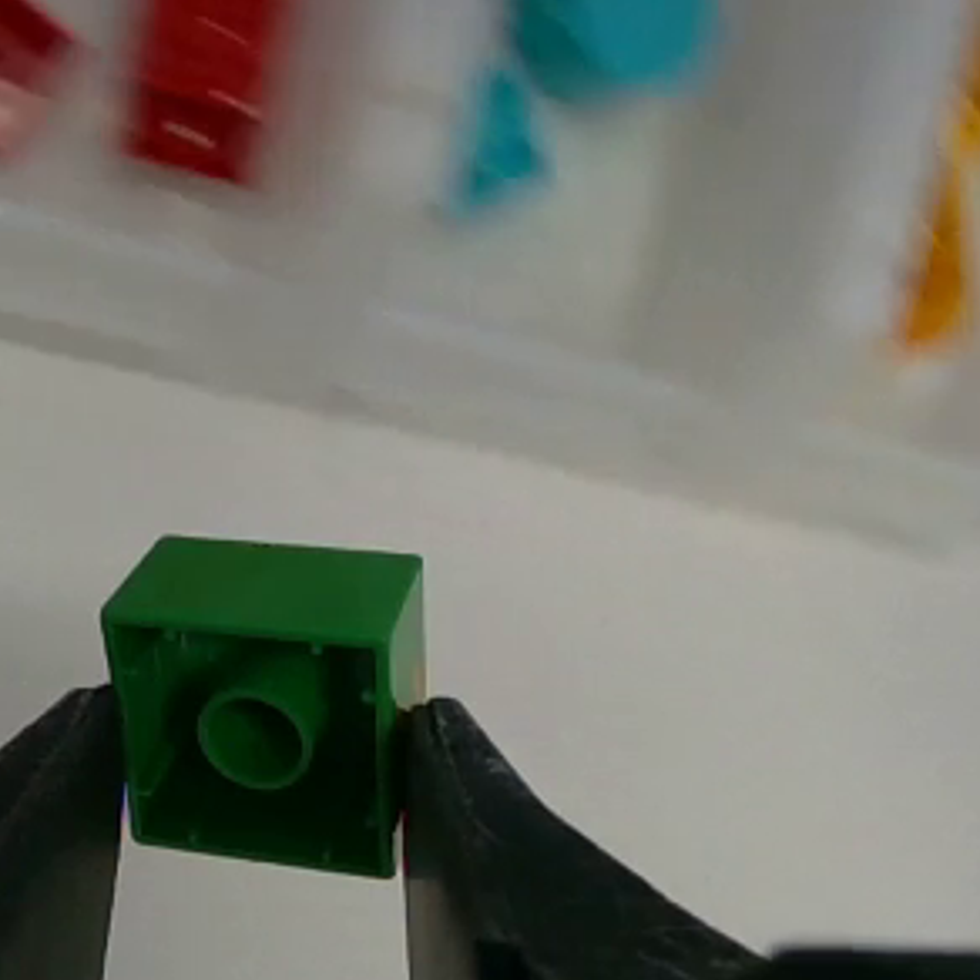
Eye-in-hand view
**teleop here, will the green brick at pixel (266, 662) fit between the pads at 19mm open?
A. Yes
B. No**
B. No

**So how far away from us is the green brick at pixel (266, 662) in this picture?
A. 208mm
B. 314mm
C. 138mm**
C. 138mm

